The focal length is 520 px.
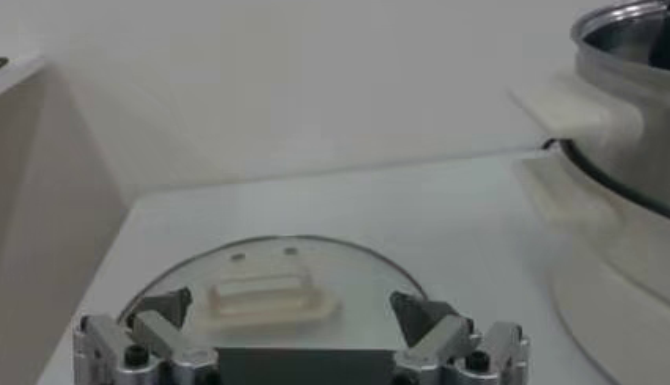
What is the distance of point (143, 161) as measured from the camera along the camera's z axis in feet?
2.172

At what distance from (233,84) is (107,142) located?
0.613ft

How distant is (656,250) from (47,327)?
0.804 m

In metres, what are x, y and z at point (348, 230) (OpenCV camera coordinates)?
(0.012, 0.040, 0.558)

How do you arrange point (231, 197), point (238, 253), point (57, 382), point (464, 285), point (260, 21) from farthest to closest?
point (231, 197), point (260, 21), point (238, 253), point (464, 285), point (57, 382)

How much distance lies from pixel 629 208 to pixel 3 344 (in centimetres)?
88.0

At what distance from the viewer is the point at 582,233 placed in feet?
1.082

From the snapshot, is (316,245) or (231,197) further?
(231,197)

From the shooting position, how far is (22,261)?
71.8 cm

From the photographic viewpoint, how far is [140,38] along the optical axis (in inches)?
23.31

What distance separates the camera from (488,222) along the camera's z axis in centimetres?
55.2

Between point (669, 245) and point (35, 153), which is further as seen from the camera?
point (35, 153)

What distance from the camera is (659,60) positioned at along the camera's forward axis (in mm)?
403

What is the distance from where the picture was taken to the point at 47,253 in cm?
71.5

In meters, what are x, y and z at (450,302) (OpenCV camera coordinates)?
(0.096, 0.093, 0.456)

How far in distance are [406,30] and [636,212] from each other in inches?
14.81

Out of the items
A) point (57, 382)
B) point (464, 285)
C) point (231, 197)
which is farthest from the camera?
point (231, 197)

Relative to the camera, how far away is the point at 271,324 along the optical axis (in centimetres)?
43.1

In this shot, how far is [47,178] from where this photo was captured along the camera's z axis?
2.178ft

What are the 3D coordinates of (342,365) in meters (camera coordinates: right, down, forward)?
(0.002, 0.053, 0.161)

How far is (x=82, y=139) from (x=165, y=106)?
0.125m

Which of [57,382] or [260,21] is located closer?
[57,382]

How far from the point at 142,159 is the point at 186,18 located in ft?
0.643
